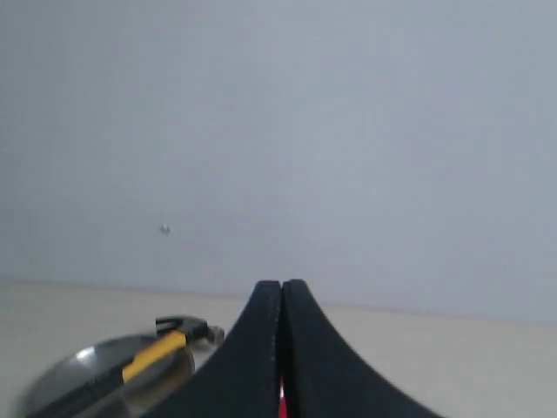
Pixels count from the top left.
1. Depth reading at the spot at column 105, row 94, in centimeters?
74.1 centimetres
2. How far away from the viewer does the spot at column 285, row 262 sit, in centimeters?
74.2 centimetres
3. how far away is the spot at column 273, row 166 from the camera in this shot
Give it in centimeters.
70.3 centimetres
